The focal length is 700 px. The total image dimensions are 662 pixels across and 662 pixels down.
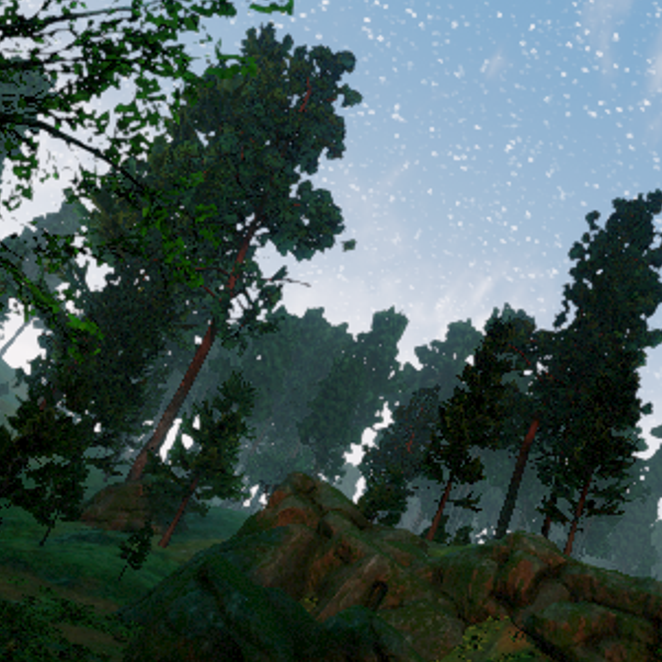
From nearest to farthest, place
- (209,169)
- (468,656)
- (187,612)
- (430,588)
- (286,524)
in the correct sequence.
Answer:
(187,612), (468,656), (430,588), (286,524), (209,169)

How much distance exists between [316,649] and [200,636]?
436cm

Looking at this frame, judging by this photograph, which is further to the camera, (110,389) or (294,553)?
(110,389)

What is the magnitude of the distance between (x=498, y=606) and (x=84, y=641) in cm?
1893

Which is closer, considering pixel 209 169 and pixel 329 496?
pixel 329 496

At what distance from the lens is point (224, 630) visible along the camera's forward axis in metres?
25.2

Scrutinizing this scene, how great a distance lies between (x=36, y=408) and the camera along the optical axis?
40.6 metres

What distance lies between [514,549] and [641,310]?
122 feet

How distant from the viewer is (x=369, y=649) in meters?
25.8

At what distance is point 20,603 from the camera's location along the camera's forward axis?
30672 mm

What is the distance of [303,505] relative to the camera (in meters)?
43.4

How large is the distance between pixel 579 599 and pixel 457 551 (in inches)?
317

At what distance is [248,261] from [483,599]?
46346 millimetres

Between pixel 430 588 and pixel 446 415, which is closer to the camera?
pixel 430 588

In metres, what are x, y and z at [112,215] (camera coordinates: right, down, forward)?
(-24.66, -12.77, 79.15)

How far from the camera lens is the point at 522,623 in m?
31.9

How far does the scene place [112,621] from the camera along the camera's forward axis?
31.2m

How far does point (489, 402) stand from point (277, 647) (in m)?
28.4

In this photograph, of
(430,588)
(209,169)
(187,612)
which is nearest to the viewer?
(187,612)

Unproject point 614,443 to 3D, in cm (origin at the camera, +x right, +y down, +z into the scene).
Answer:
(1804, 731, 4484)

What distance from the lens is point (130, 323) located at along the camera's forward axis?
2681 inches

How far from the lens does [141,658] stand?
24399 mm

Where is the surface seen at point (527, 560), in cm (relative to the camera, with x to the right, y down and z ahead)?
(947, 1117, 3374)
